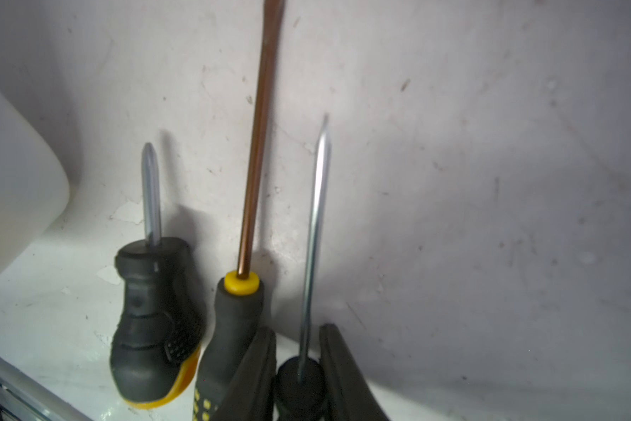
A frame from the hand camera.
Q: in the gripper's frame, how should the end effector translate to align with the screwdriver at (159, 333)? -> Roughly 5.4 centimeters left and 0.5 centimeters up.
